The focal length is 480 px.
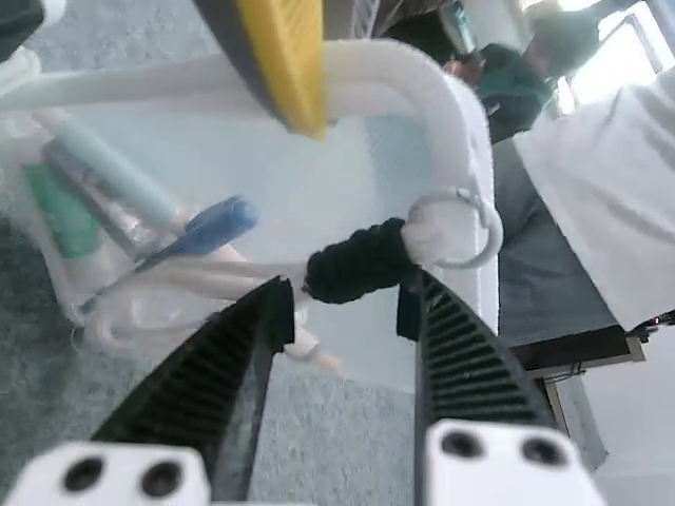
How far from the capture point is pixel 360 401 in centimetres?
48.3

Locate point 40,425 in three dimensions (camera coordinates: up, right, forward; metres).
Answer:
(-0.084, -0.139, 0.228)

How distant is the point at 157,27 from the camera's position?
410 mm

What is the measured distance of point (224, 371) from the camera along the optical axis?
0.322 ft

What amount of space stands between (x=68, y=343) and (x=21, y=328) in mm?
24

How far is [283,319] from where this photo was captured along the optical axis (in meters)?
0.126

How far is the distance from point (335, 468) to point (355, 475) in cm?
3.1

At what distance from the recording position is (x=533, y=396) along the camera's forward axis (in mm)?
90

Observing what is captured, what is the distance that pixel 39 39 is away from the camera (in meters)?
0.303

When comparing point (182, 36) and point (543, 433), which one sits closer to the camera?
point (543, 433)

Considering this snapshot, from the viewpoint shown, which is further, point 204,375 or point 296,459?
point 296,459

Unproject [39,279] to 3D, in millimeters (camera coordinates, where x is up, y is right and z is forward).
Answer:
(-17, -153, 252)

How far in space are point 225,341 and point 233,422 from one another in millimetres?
20

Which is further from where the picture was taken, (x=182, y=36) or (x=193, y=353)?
(x=182, y=36)

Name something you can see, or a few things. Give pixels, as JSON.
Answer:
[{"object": "blue pen", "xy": [206, 232]}, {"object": "metal ring", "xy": [454, 228]}, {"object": "black wrapped knot", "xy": [353, 264]}]

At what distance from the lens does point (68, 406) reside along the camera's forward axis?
24.2cm

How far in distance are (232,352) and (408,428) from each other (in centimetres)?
50.1

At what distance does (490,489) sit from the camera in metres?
0.070
